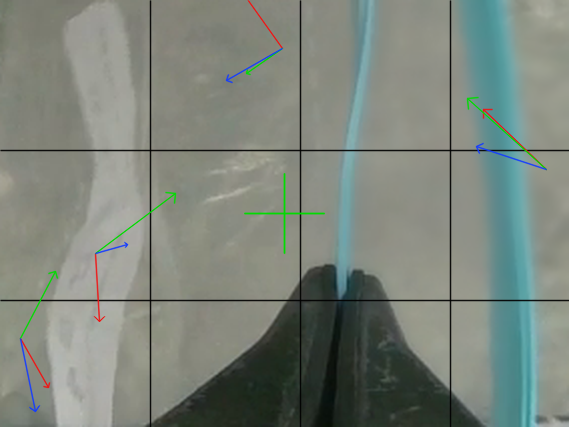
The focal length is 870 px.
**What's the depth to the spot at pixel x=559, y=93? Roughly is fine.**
about 54 centimeters

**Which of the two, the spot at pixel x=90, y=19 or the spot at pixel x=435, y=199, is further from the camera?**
the spot at pixel x=435, y=199

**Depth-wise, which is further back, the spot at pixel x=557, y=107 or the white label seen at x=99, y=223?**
the spot at pixel x=557, y=107

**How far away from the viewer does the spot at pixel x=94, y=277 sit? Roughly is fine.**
about 44 centimeters

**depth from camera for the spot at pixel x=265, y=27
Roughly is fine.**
about 44 centimeters

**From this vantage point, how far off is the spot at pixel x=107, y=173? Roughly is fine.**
about 43 centimeters

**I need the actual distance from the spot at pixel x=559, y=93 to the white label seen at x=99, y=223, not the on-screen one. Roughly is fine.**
about 30 centimeters

